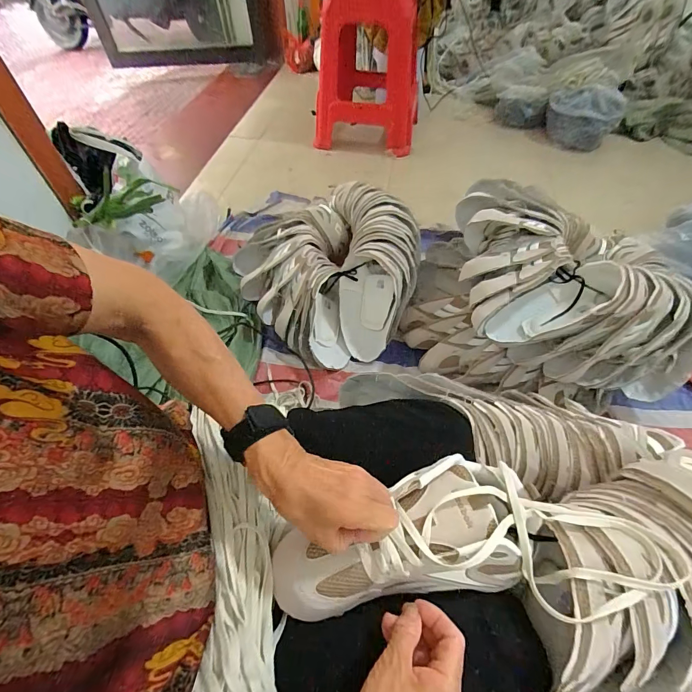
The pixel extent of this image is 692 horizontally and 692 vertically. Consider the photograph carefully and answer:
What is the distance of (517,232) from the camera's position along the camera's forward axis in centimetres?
73.0

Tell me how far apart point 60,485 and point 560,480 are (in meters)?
0.532

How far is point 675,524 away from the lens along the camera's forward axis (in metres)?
0.346

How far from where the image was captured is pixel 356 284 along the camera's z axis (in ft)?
2.794

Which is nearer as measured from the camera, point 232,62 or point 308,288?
point 308,288

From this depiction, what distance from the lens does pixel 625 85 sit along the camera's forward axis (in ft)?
5.090

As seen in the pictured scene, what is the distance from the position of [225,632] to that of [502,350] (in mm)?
641

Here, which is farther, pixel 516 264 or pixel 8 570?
pixel 516 264

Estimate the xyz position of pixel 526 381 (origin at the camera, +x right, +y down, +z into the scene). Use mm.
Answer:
(358, 70, 723)

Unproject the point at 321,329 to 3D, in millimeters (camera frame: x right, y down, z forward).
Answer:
(-58, -40, 867)

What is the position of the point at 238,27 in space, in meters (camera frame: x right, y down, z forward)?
(-0.526, -1.564, 1.787)

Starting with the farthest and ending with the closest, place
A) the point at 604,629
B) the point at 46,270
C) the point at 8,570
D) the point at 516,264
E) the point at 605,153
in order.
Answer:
the point at 605,153 > the point at 516,264 > the point at 604,629 > the point at 46,270 > the point at 8,570

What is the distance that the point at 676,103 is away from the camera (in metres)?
1.438

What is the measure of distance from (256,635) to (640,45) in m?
2.264

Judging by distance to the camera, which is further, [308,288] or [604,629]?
[308,288]

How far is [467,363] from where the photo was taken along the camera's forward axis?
77.4 centimetres

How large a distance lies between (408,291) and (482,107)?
1334mm

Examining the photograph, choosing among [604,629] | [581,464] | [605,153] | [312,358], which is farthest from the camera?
[605,153]

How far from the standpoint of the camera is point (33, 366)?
0.205 metres

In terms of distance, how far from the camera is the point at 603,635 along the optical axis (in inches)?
11.59

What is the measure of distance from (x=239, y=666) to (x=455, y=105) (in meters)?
2.064

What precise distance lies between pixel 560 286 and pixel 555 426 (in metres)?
0.331

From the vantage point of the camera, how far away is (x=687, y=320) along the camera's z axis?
0.612m
